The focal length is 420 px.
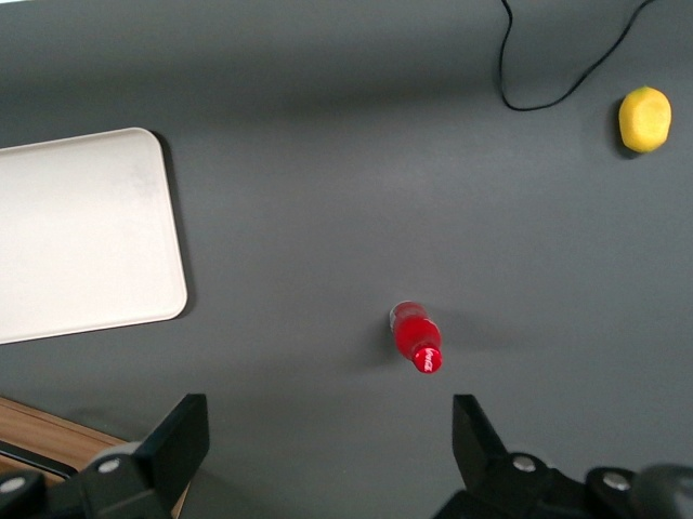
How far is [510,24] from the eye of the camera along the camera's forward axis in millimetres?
566

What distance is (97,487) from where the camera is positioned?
0.088 m

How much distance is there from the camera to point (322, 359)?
1.974 feet

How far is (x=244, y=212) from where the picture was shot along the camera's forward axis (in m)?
0.589

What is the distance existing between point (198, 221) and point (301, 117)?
0.206 metres

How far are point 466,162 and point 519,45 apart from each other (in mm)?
176

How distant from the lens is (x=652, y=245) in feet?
1.934

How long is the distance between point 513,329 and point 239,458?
1.454 feet

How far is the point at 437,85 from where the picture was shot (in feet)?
1.890

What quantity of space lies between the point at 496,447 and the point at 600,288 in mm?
583

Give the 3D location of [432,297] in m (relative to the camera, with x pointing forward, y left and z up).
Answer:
(0.596, -0.116, -0.054)

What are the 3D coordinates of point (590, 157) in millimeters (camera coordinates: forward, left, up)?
(581, -336, 145)

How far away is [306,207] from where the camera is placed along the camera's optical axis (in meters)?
0.588

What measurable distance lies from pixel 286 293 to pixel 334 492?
30.6 centimetres

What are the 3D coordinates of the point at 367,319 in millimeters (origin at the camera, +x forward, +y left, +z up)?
(598, -23, -85)

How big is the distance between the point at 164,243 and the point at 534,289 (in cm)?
53.3

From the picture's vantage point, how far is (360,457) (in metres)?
0.611

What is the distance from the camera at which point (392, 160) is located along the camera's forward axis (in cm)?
58.4
